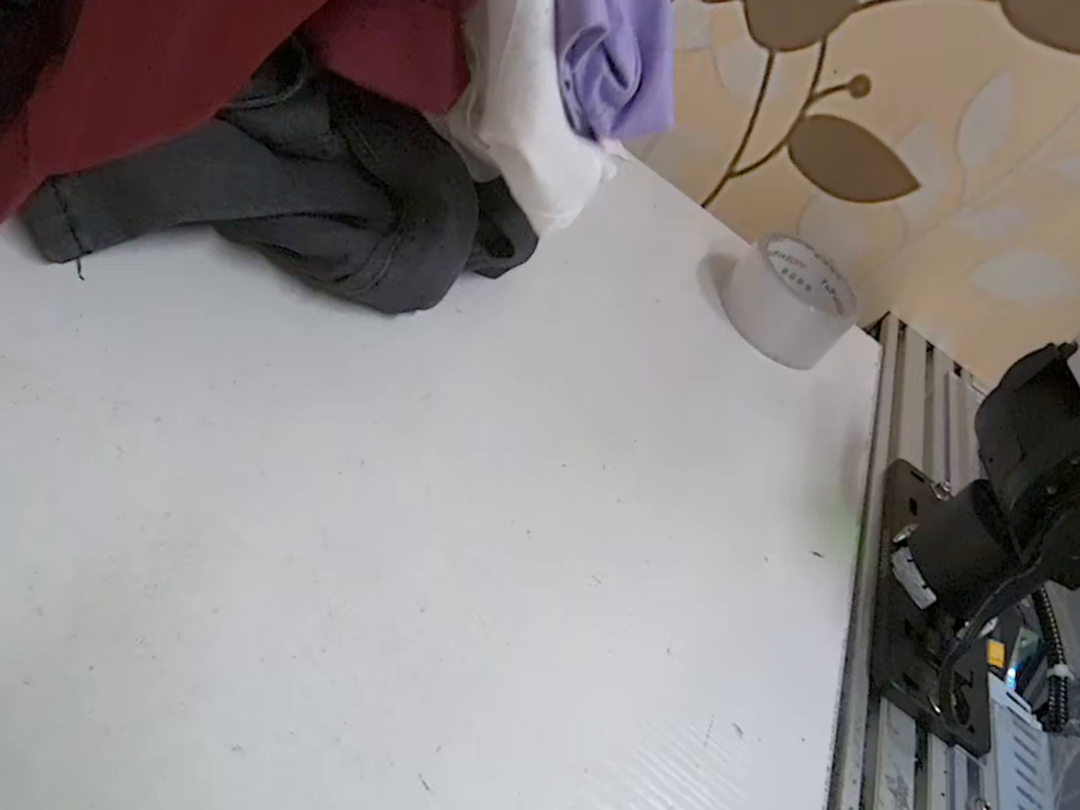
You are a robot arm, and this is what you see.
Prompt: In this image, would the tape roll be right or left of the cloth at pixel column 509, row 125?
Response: Right

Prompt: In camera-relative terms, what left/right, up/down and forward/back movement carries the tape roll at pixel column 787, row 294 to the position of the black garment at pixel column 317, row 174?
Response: 28.3 cm left, then 3.7 cm up, then 15.5 cm back

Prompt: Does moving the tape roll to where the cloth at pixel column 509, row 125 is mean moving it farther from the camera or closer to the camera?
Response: Closer

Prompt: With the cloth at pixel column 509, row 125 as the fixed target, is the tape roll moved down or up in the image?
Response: Up

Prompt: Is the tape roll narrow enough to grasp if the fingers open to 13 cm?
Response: Yes

